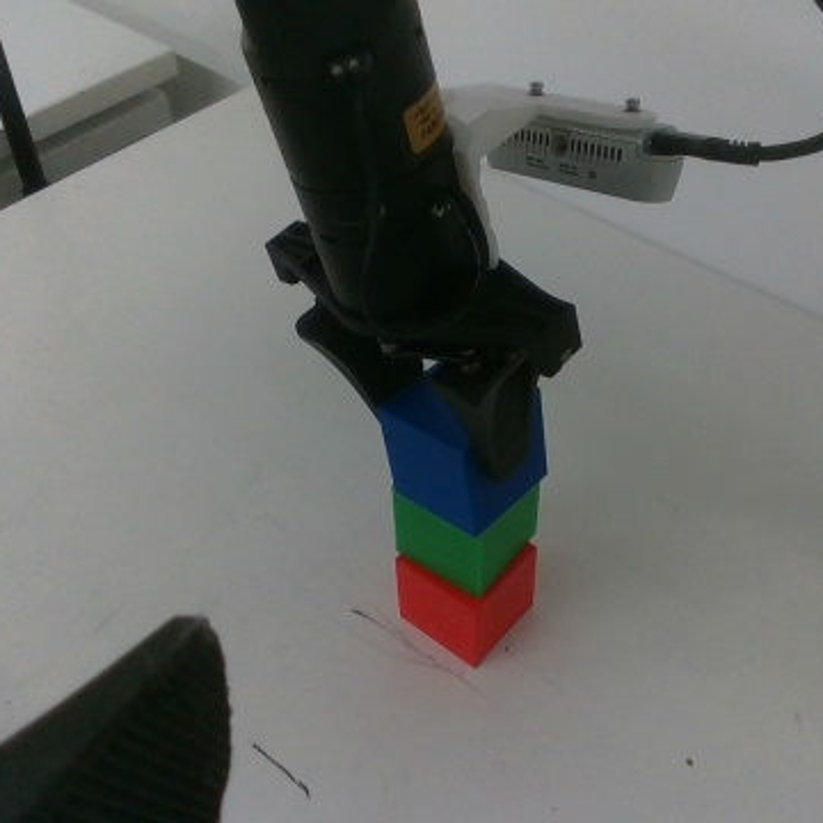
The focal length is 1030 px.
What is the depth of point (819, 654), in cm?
52.3
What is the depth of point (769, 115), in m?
0.655
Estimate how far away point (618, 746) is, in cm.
48.6
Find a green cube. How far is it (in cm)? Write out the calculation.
Position in the image: (465, 558)
Edge pixels: (398, 546), (526, 539)
Apparent span = sqrt((526 - 398)^2 + (546 - 539)^2) = 128 px
True span ≈ 6.0 cm
Distance from the camera = focal length * true span / apparent span = 1030 * 6.0 / 128 = 48.3 cm
